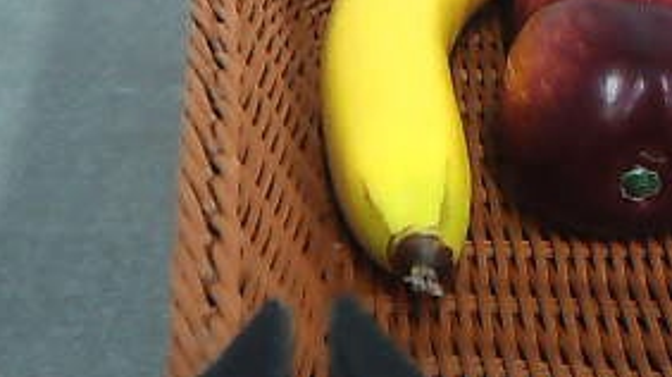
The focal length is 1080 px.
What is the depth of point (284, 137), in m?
0.283
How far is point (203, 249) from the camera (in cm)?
20.7
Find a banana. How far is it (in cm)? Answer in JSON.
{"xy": [396, 141], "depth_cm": 27.2}
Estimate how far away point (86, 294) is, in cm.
28.6
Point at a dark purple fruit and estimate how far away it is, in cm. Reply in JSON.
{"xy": [623, 115], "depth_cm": 27.0}
